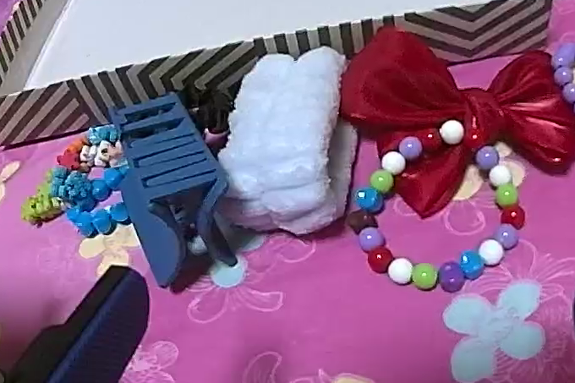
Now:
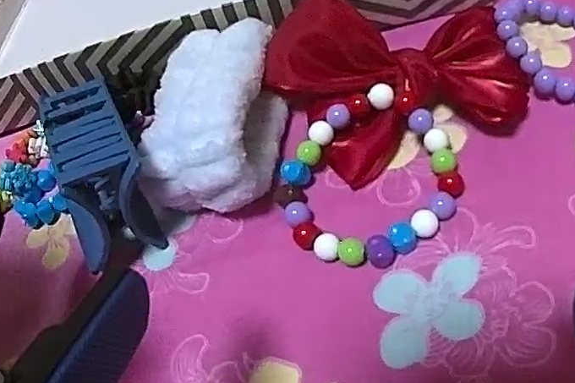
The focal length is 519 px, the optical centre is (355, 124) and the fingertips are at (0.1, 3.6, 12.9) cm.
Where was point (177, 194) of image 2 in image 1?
[256, 215]
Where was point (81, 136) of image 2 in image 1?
[162, 152]
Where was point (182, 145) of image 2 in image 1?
[267, 168]
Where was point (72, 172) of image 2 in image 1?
[158, 189]
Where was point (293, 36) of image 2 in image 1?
[368, 68]
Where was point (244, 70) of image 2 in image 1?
[325, 99]
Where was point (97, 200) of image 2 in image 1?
[172, 215]
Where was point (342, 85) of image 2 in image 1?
[416, 119]
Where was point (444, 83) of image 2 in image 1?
[507, 122]
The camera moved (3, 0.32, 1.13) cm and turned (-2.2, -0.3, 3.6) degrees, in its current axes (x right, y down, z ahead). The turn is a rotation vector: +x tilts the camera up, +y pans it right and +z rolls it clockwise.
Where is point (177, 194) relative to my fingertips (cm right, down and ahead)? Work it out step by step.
Same point in image 1: (256, 215)
Lens distortion: small
Without the rotation = (256, 215) rotated by (2.2, 0.3, -3.6) degrees = (265, 200)
Disparity in x = 265 − 177 = 88 px
Pixels from centre = 265 − 355 = -90 px
Depth = (focal length × move right − pixels from centre × move ahead) ÷ disparity = (519 × 3 − (-90) × 1.13) ÷ 88 = (1557 − (-101.7)) ÷ 88 = 1658.7 ÷ 88 = 18.8 cm
Right of the camera ≈ -6.8 cm
Down from the camera ≈ 2.7 cm
From the fingertips = (right, down, depth) − fingertips = (-6.8, 2.7, 18.8) − (0.1, 3.6, 12.9) = (-6.9, -0.9, 5.9) cm
Between the fingers? no
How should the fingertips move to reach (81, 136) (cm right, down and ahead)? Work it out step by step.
Same point in image 1: (162, 152)
Lens distortion: too large to triangulate
Estimated depth ≈ 16.7 cm
Right of the camera ≈ -9.8 cm
Down from the camera ≈ 0.4 cm
From the fingertips = (right, down, depth) − fingertips = (-9.8, 0.4, 16.7) − (0.1, 3.6, 12.9) = (-9.9, -3.2, 3.8) cm
Between the fingers? no
